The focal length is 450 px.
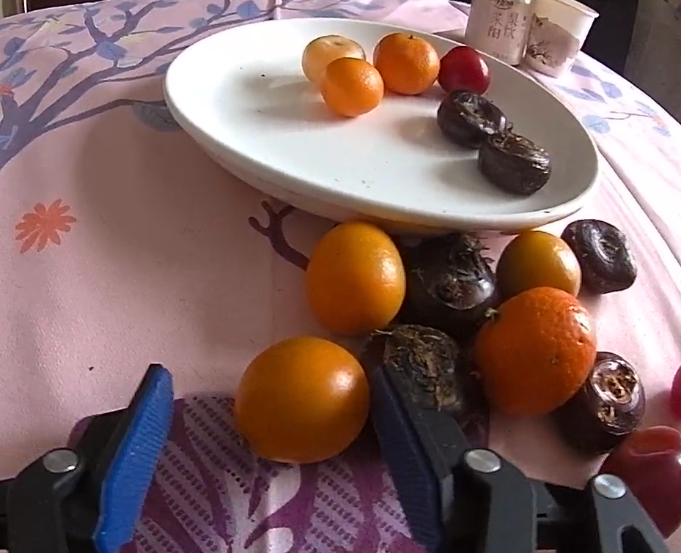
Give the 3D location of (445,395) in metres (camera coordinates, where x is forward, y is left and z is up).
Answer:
(0.129, -0.032, -0.035)

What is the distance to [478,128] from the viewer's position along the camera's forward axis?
0.788 feet

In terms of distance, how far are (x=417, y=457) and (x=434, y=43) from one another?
0.334m

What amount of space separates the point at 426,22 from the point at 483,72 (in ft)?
0.750

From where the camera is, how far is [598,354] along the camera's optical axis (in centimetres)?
15.3

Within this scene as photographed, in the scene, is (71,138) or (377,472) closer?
(377,472)

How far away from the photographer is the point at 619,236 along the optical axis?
0.658 feet

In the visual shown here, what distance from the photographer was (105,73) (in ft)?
0.930

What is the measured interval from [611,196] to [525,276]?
16.0cm

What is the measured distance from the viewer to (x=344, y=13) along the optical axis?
0.429 metres

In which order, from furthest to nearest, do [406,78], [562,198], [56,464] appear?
[406,78] → [562,198] → [56,464]

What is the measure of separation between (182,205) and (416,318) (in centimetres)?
11.6

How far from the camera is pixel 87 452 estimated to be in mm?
73

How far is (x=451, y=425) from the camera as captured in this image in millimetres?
91

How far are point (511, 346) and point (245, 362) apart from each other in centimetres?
8.8

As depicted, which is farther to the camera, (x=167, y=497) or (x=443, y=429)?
(x=167, y=497)

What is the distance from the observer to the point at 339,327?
0.494ft

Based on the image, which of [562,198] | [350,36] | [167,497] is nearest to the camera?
[167,497]

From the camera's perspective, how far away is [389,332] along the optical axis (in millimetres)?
144

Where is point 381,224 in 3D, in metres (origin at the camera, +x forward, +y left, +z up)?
(0.164, -0.015, 0.019)

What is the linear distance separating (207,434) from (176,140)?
16.6 cm

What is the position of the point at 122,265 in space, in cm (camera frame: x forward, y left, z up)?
(16.8, 8.8, 0.4)
